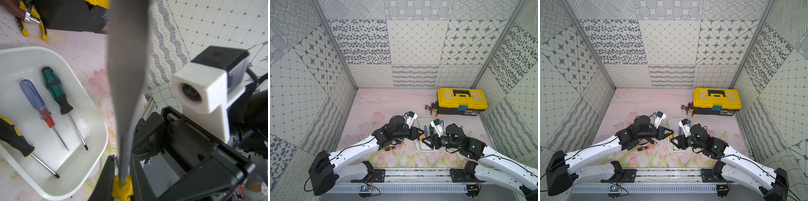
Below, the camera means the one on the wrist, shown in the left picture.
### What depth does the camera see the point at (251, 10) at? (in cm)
43.9

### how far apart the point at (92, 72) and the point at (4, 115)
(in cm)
24.9

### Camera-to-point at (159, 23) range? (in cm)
55.5

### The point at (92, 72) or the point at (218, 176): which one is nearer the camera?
point at (218, 176)

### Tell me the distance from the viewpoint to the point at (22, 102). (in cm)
20.1

